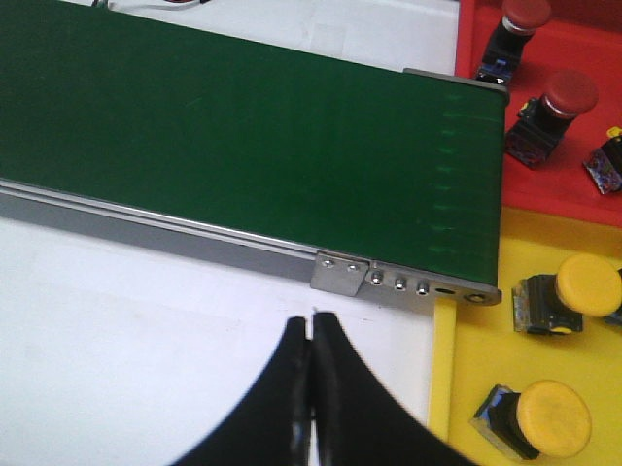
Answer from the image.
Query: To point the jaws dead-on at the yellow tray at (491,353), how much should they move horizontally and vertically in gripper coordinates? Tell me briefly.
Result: Shift 12.4 centimeters right and 13.4 centimeters down.
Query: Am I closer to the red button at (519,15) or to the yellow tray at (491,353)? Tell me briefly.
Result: The yellow tray is the nearer one.
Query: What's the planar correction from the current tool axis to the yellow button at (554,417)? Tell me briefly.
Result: You'd go 12.4 centimeters right and 11.1 centimeters down.
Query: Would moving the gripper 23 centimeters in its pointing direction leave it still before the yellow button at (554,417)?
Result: no
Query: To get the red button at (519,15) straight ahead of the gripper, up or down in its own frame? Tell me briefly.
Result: Move up.
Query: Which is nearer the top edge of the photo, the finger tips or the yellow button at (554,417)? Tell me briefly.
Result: The finger tips are nearer the top of the photo than the yellow button at (554,417).
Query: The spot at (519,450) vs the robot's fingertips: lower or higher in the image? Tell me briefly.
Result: In the image, the spot at (519,450) appears lower than the robot's fingertips.
